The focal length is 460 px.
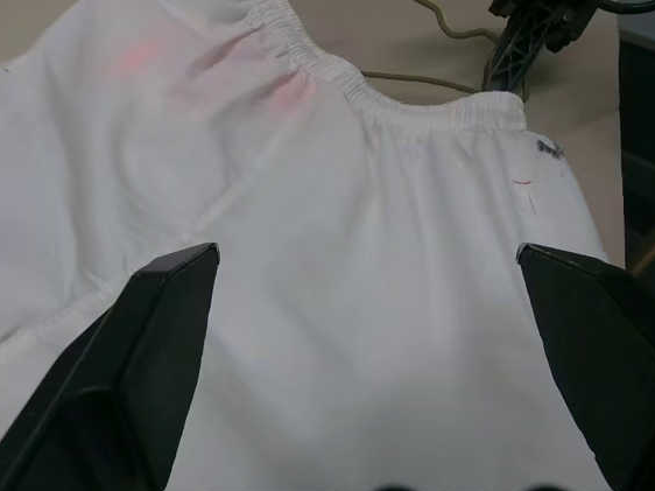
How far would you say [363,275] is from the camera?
0.735 ft

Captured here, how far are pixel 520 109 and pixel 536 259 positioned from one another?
0.695 feet

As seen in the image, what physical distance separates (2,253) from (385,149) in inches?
8.39

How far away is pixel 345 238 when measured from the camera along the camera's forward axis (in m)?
0.239

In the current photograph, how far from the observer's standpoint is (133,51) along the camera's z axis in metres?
0.327

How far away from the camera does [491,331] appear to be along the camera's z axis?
20.2 cm

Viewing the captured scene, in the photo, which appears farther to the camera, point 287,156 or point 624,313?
point 287,156

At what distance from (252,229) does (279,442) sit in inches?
4.25

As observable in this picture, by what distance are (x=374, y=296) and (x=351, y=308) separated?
0.013m

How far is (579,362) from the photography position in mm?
82

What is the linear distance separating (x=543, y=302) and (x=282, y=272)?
0.141 meters

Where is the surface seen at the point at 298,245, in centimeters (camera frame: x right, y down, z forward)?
(-1.5, 0.0, 23.3)

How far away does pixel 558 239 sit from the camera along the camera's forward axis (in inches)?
8.78

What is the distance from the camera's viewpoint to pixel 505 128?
0.913ft

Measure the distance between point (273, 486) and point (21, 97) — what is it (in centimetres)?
28.6

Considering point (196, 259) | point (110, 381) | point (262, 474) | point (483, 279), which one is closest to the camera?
point (110, 381)

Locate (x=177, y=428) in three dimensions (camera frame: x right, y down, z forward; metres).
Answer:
(-0.025, 0.031, 0.077)

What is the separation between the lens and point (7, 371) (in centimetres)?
17.1

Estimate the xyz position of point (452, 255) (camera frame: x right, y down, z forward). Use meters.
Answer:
(0.063, 0.005, 0.232)

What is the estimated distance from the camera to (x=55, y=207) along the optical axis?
22.8 centimetres

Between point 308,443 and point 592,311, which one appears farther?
point 308,443

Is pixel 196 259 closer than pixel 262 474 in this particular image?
Yes

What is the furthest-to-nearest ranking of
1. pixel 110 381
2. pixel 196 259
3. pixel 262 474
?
1. pixel 262 474
2. pixel 196 259
3. pixel 110 381
